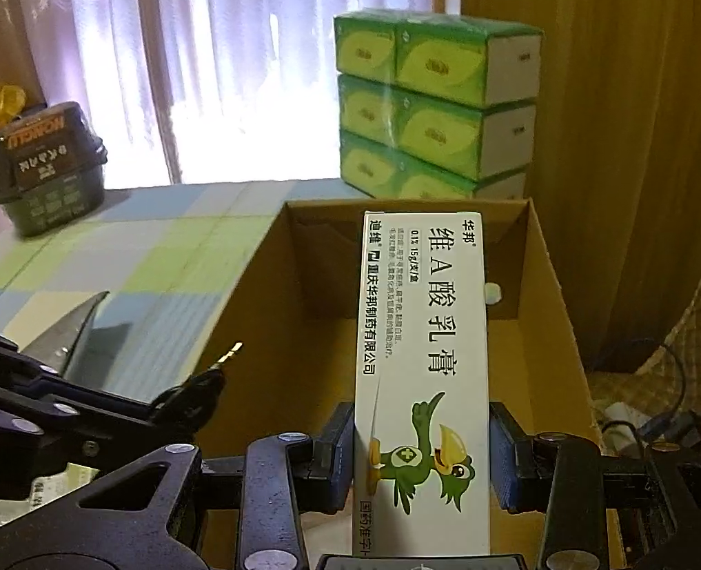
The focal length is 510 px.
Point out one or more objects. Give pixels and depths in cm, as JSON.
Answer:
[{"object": "white ointment carton", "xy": [423, 366], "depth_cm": 13.5}]

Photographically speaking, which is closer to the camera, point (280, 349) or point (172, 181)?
point (280, 349)

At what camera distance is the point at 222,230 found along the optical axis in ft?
2.23

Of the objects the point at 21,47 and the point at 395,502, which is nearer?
the point at 395,502

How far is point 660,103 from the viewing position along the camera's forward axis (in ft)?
2.08

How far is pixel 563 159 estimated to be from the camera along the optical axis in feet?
2.34

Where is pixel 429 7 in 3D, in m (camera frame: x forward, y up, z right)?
(1.322, 0.799, 0.204)

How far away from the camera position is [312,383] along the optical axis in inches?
17.45

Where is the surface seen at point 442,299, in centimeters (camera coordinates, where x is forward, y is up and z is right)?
(14.1, -0.4, 2.5)

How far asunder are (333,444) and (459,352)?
0.04 m

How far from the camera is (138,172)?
1712mm

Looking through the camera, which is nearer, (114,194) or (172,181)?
(114,194)

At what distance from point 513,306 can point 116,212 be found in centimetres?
62.1

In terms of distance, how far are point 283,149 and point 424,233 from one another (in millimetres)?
1600

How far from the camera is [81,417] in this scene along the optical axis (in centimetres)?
12.8

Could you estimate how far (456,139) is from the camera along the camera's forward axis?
0.53 metres

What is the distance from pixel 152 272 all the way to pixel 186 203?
180 mm

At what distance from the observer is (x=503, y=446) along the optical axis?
0.351ft
